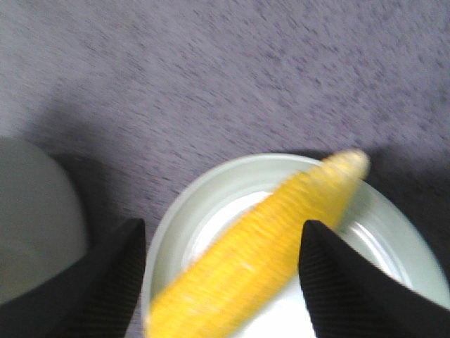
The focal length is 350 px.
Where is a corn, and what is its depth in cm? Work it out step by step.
Pixel: (252, 260)
Endpoints: (235, 223), (288, 280)
Size in pixels = √((288 − 235)² + (280 − 223)²) = 78 px
Real size ≈ 4.6 cm
Depth = focal length × real size ÷ size in pixels = 350 × 4.6 ÷ 78 = 20.6 cm
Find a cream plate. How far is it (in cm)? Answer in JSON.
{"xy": [374, 227], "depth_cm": 20.5}
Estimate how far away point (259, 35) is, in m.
0.291
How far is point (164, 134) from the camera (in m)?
0.317
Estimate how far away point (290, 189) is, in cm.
20.7
